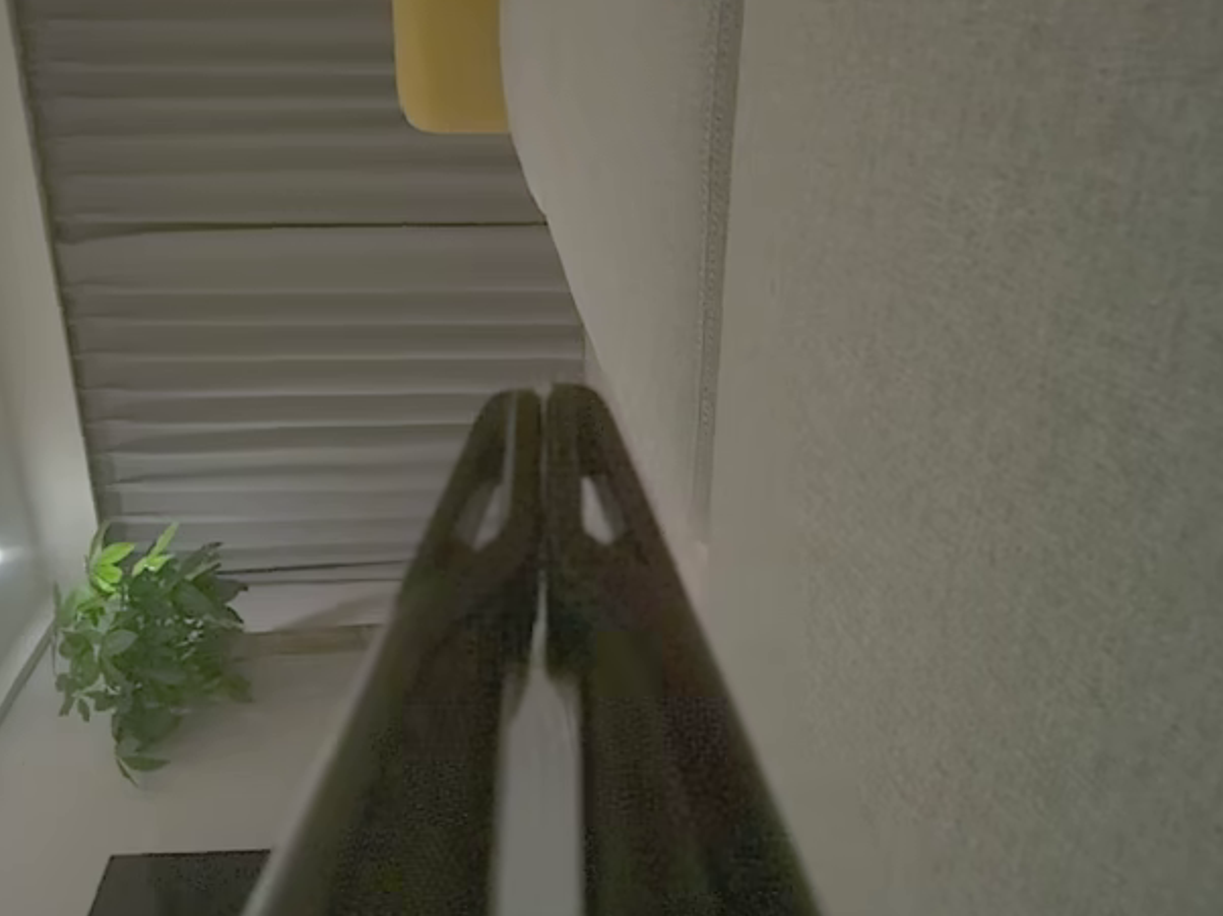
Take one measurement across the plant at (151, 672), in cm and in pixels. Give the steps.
Physical size ≈ 75.1 cm
Endpoints: (147, 552), (155, 769)
Size in pixels = sqrt((155 - 147)^2 + (769 - 552)^2) = 217 px
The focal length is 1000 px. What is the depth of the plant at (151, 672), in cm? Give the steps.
Distance from the camera = focal length * physical size / size in pixels = 1000 * 75.1 / 217 = 346.1 cm
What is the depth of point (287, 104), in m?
3.742
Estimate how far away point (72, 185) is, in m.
3.773
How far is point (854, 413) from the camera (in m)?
0.274
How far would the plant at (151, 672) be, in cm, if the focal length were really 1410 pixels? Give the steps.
Distance from the camera = focal length * physical size / size in pixels = 1410 * 75.1 / 217 = 488.0 cm
